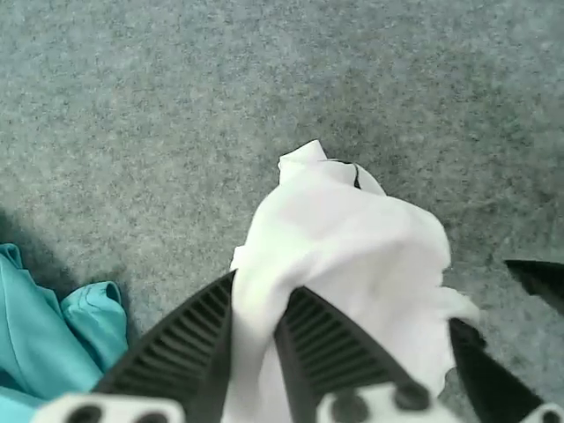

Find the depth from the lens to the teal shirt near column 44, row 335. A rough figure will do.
Around 23 cm
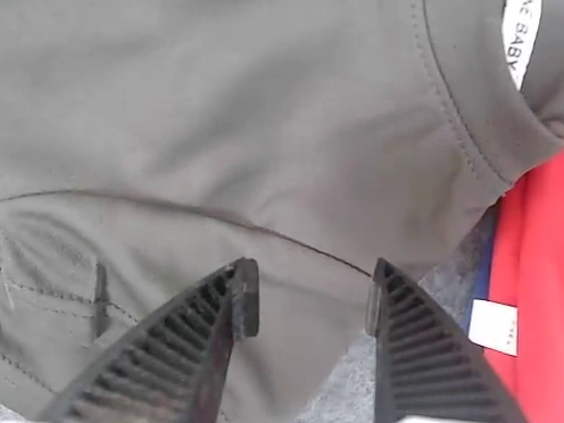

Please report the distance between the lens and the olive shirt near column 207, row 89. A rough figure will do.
Around 16 cm
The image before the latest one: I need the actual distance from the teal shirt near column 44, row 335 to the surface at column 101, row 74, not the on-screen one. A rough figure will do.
Around 18 cm
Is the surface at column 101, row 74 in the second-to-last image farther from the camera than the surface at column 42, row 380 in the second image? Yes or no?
Yes
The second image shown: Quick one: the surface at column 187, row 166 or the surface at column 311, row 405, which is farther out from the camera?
The surface at column 311, row 405
